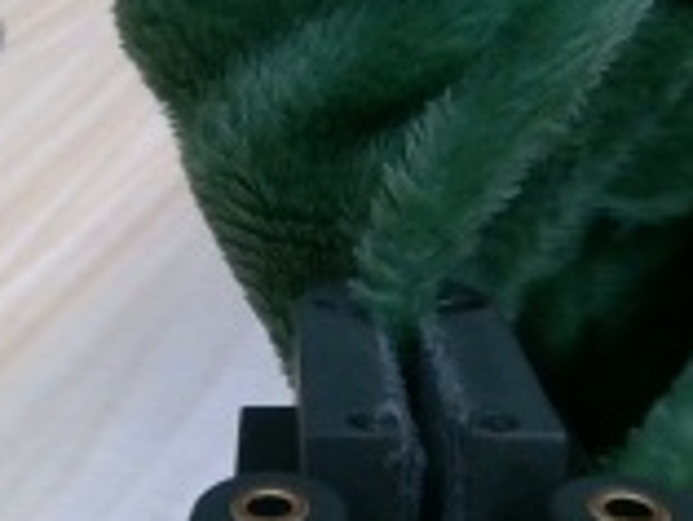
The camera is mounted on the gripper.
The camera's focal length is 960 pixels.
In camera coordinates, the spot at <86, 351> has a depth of 25 centimetres.
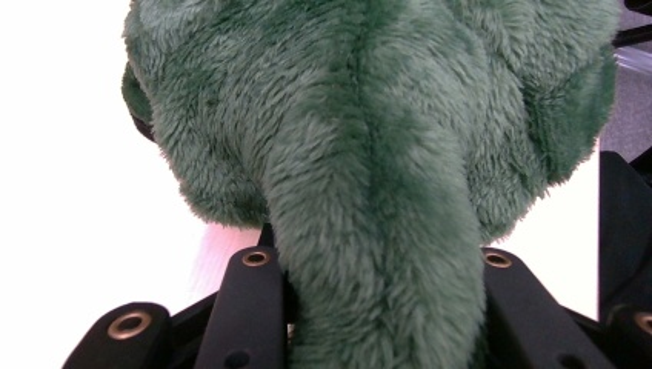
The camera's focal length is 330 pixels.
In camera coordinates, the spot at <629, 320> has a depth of 6 centimetres.
